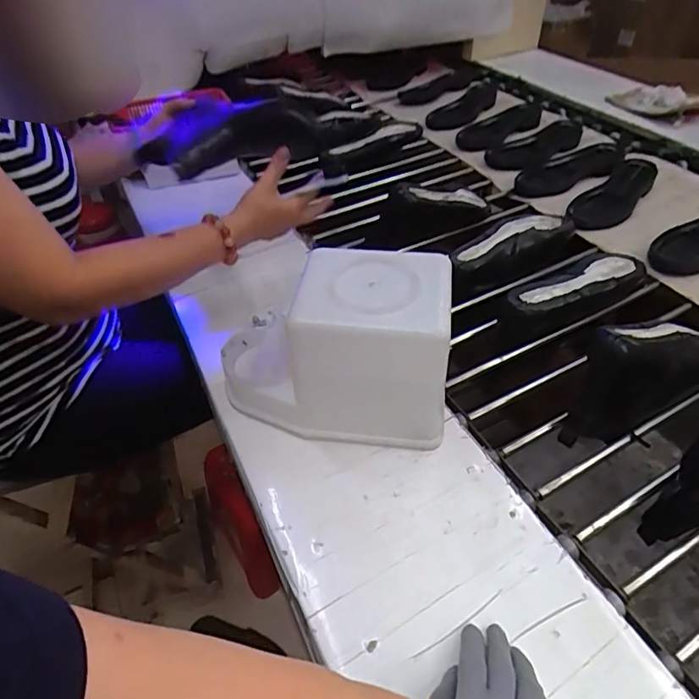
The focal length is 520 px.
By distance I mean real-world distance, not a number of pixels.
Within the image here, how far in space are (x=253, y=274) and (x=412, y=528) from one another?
1.689 feet

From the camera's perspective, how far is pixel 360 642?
418 mm

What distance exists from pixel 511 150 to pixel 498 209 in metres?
0.207

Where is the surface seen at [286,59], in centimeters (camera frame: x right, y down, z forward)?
(-17.9, -82.5, 147.7)

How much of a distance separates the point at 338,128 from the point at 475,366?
74.5 centimetres

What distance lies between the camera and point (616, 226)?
0.931 metres

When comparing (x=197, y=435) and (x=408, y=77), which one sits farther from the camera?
(x=408, y=77)

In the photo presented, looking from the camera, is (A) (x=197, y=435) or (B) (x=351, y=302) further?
(A) (x=197, y=435)

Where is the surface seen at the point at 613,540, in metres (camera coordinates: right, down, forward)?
(0.342, 0.248, 0.674)

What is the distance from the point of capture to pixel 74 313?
1.863 feet

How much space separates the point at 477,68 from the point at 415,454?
5.057ft

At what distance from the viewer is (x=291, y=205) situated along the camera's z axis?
25.60 inches

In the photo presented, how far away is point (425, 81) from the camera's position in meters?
1.650

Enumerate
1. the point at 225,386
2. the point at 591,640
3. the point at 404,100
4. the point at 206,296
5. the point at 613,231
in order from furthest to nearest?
the point at 404,100 → the point at 613,231 → the point at 206,296 → the point at 225,386 → the point at 591,640

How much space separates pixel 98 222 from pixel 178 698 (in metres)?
1.302

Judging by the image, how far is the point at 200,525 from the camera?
1.322 m

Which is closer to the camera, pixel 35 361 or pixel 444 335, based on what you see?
pixel 444 335

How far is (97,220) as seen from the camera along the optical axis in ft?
4.234

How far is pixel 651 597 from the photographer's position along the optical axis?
2.050 ft

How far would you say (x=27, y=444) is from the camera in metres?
0.670

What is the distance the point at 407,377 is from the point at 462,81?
1504 mm

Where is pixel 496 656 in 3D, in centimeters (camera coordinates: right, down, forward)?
(11.1, 23.1, 39.1)

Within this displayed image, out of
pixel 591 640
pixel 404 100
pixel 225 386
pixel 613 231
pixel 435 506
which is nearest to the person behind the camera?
pixel 591 640
